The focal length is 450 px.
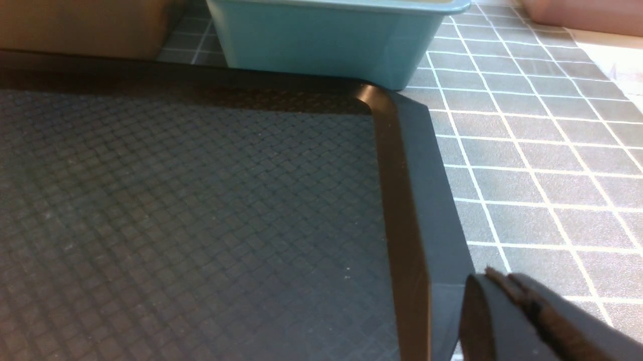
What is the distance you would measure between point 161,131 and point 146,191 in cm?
6.7

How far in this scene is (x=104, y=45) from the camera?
0.399 meters

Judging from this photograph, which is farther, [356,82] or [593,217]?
[356,82]

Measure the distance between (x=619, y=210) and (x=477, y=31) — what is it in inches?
12.01

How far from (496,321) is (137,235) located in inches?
9.45

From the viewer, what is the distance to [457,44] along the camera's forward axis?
1.719 ft

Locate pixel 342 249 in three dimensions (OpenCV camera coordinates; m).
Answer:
(0.007, 0.038, 0.283)

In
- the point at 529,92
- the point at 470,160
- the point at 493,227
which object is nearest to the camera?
the point at 493,227

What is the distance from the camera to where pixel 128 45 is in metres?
0.403

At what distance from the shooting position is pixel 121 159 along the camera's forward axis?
32.5 cm

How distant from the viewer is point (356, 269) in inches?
10.71

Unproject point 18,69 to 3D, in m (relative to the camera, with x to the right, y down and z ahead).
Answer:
(-0.271, -0.104, 0.396)

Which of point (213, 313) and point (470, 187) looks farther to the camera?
point (470, 187)

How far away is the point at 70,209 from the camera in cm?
28.6

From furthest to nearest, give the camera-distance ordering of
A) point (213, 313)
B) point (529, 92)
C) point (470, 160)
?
1. point (529, 92)
2. point (470, 160)
3. point (213, 313)

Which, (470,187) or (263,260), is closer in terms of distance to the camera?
(263,260)

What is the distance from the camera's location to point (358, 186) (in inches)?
12.88

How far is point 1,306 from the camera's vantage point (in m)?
0.235

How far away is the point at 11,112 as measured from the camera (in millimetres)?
353

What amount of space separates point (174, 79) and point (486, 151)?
27.6 centimetres

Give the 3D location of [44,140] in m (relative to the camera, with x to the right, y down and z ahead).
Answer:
(-0.207, -0.035, 0.332)

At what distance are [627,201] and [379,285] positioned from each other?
212 millimetres

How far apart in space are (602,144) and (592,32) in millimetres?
264
